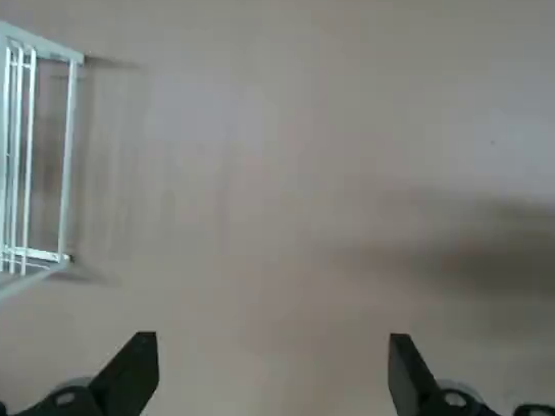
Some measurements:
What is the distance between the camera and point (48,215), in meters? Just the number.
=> 0.616
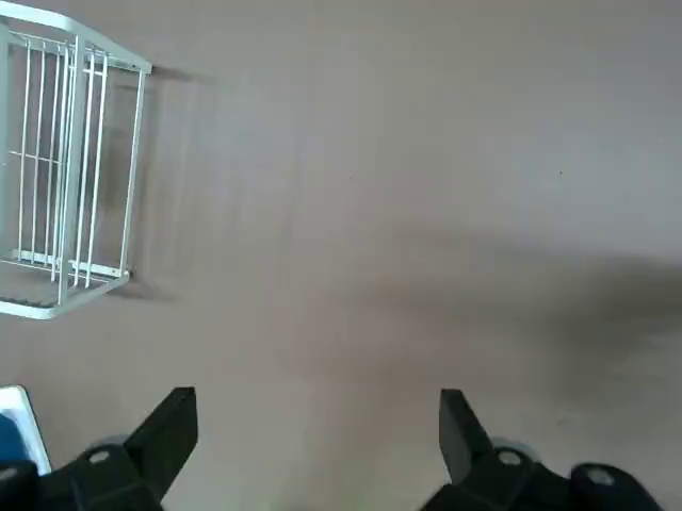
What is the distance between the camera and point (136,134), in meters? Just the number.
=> 0.585
